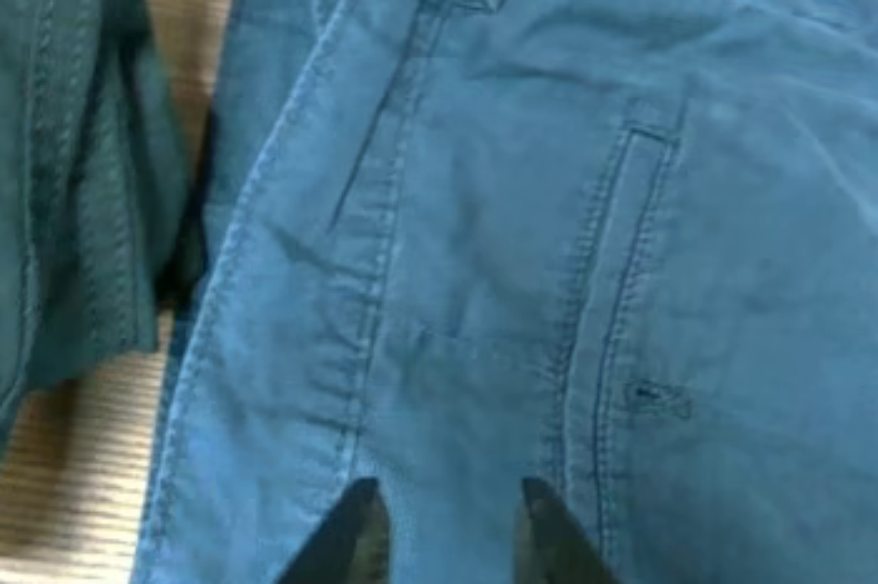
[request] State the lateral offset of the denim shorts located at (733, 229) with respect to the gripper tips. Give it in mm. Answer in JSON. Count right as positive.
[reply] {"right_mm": 87}
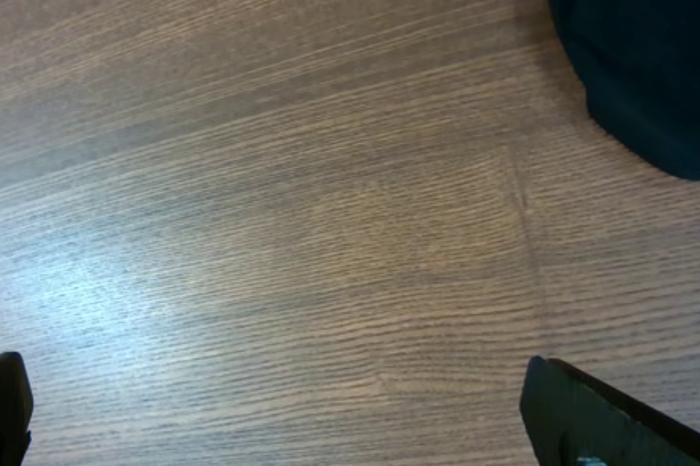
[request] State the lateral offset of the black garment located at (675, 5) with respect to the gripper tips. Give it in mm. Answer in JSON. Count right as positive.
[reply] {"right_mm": 152}
